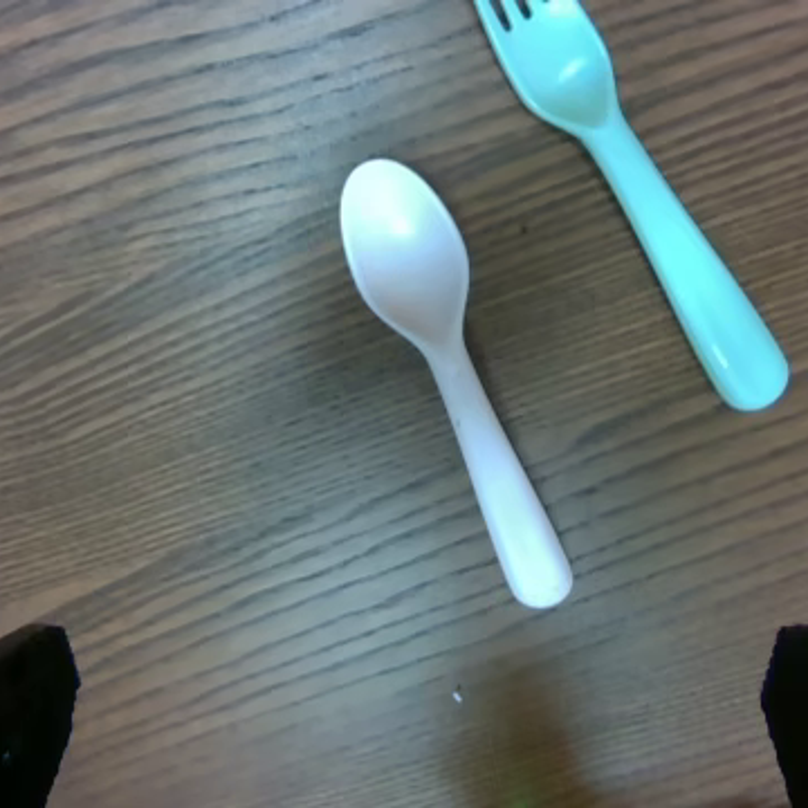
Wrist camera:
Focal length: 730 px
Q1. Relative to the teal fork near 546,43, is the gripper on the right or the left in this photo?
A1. left

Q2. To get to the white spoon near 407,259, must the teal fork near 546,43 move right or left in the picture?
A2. left

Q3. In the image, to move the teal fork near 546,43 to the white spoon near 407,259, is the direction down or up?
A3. down

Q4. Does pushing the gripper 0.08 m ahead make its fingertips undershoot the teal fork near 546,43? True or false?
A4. True

